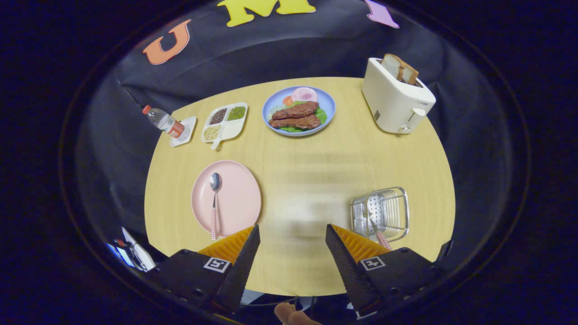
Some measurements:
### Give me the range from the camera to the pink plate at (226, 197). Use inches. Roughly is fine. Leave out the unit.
13

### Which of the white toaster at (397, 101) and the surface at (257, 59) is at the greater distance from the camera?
surface at (257, 59)

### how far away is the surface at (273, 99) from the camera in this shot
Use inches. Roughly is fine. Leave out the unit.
16

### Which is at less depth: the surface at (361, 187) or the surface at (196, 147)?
surface at (361, 187)

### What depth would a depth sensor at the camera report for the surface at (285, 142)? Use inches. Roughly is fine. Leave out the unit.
15

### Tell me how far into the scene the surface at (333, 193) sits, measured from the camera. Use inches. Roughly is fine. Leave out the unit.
12

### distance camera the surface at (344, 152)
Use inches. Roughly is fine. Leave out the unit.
13

